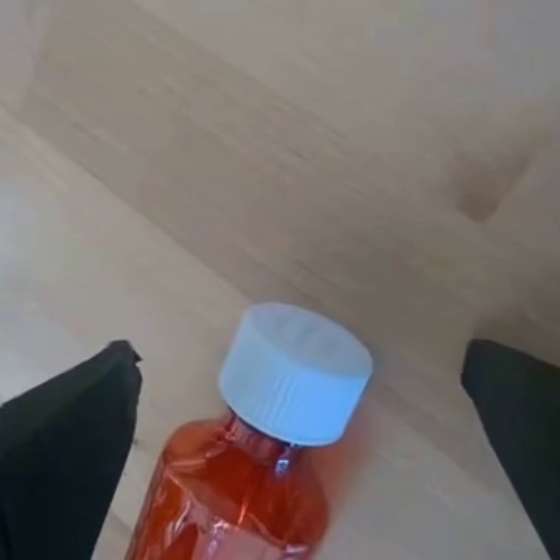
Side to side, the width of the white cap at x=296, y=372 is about 2.7 centimetres.
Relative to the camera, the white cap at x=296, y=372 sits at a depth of 9.4 centimetres.
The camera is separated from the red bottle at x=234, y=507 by 9.9 centimetres.
